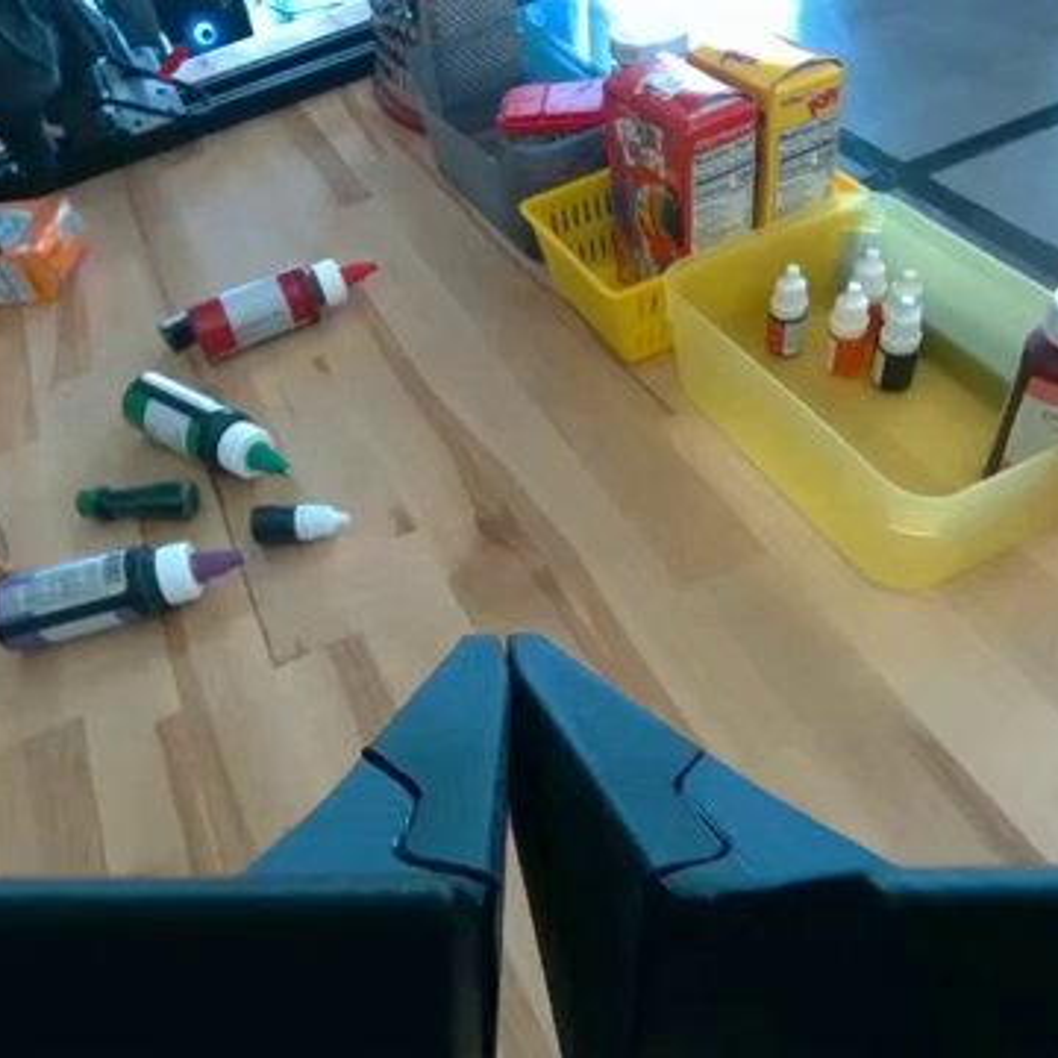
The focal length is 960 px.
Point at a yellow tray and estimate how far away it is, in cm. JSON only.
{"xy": [862, 474], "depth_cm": 36.0}
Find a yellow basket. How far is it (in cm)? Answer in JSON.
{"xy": [568, 216], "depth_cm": 54.3}
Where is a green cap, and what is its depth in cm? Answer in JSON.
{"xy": [268, 459], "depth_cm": 49.1}
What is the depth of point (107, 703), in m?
0.430
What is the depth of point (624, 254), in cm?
53.3
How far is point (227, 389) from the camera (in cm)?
57.0
